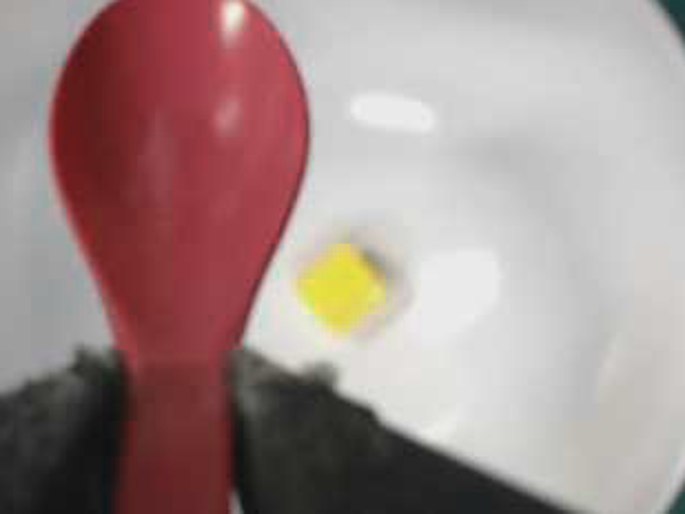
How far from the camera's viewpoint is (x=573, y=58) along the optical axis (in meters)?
0.271

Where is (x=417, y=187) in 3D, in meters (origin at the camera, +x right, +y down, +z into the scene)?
(0.015, -0.014, 0.302)

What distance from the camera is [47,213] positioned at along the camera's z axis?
292 mm

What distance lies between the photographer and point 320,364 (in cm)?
29.5

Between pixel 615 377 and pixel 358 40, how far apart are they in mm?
87

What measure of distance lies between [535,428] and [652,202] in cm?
4.8

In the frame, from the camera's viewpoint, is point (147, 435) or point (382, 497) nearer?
point (382, 497)

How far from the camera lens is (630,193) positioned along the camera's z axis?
0.266 m

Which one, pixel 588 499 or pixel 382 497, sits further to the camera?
pixel 588 499

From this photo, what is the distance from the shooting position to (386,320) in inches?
11.84

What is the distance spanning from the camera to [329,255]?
0.298 m

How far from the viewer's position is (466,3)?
0.920ft

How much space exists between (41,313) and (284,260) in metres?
0.052

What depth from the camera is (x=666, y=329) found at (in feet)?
0.832

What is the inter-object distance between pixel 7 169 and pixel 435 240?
0.088 metres

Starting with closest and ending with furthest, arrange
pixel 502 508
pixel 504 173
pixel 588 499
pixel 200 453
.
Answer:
1. pixel 502 508
2. pixel 200 453
3. pixel 588 499
4. pixel 504 173

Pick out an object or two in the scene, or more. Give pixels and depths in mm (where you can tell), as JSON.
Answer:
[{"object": "pink-red spoon", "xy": [176, 227]}, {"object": "yellow hexagonal prism block", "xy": [342, 284], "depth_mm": 296}]

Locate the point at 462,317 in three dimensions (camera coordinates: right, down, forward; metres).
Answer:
(0.024, 0.012, 0.296)
